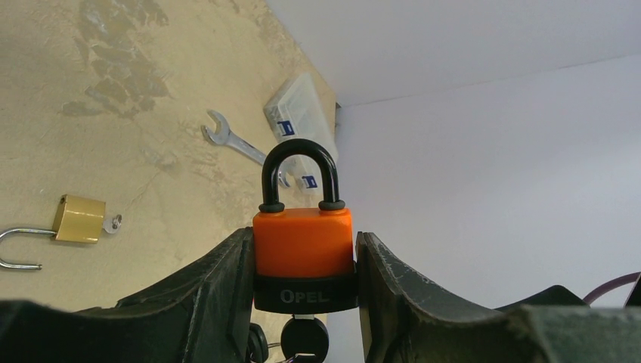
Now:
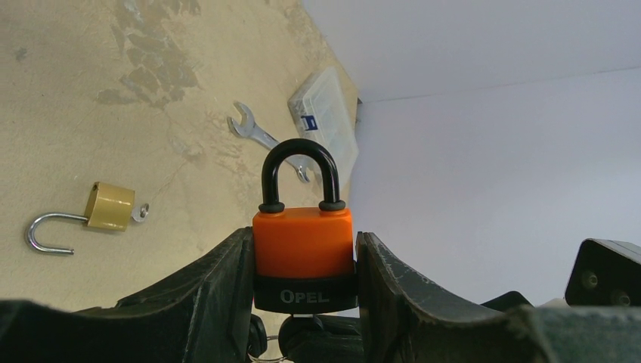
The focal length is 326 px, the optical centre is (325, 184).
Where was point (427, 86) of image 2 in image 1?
[403, 88]
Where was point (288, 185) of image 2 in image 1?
hidden
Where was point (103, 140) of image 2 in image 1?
[70, 152]
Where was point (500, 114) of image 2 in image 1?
[475, 111]
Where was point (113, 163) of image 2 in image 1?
[82, 175]
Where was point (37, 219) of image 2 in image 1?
[1, 235]
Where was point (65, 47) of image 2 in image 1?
[24, 60]
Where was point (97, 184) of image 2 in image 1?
[65, 196]
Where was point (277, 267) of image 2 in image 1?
moved
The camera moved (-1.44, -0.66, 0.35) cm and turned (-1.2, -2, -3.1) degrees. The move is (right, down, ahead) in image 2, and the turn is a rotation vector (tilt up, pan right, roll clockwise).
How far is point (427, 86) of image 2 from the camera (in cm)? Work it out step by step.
In image 1: (403, 88)
Lens distortion: small
Without the rotation = (403, 88) rotated by (1.2, 2, 3.1) degrees = (421, 84)
Shift in x = 421 - 427 = -6 px, too small to triangulate
Depth: about 80.0 cm
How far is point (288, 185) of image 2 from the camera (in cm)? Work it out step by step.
In image 1: hidden, so can't triangulate
Depth: about 54.1 cm
